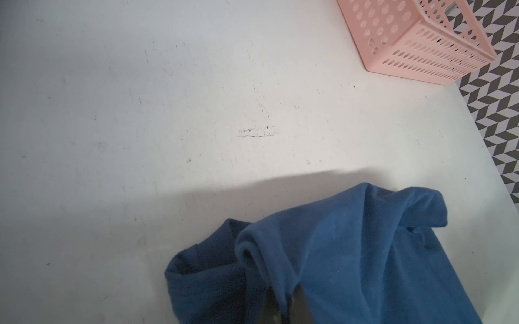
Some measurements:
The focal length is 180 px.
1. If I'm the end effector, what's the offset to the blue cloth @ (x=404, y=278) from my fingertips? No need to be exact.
Right by 114 mm / down by 59 mm / forward by 37 mm.
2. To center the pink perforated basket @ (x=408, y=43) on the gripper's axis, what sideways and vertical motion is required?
Right by 187 mm / up by 122 mm.
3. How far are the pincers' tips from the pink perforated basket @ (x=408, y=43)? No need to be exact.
322 mm.
